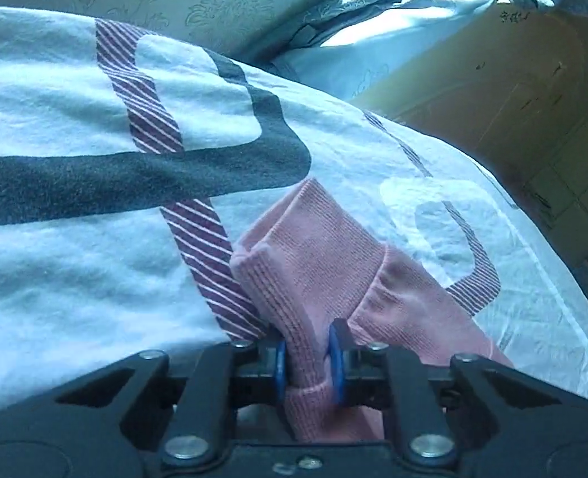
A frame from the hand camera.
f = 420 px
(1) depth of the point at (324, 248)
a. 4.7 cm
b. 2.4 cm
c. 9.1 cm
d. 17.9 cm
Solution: d
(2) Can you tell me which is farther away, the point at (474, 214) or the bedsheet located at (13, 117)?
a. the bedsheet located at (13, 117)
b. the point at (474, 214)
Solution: b
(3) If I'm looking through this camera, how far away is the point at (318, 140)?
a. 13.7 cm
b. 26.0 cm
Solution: b
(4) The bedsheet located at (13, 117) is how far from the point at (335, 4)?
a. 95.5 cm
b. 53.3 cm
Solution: b
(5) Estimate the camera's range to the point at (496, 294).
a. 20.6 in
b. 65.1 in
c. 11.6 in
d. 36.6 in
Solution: c
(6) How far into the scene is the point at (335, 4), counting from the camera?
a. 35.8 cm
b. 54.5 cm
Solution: b
